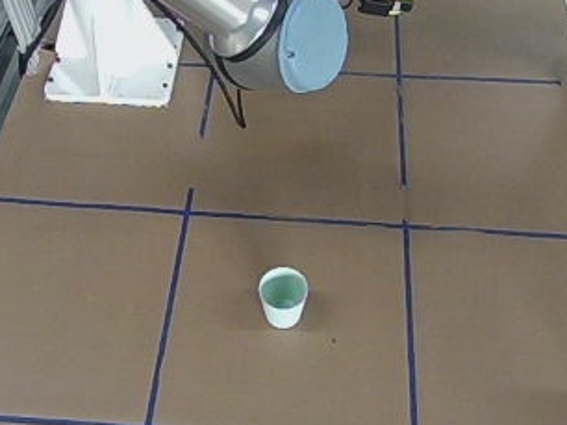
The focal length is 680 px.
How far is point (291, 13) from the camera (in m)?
0.77
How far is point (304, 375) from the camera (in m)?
1.07
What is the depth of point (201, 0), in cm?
73.9
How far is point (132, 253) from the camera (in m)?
1.20
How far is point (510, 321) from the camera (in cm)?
112.5
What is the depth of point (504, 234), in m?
1.23
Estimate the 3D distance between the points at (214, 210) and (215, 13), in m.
0.54
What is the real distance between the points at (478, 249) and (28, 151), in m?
0.87
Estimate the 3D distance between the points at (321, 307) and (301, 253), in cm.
11.1
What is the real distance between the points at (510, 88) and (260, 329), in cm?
77.2
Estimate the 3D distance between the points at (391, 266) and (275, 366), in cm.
27.6
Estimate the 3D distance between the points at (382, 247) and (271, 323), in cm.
25.1
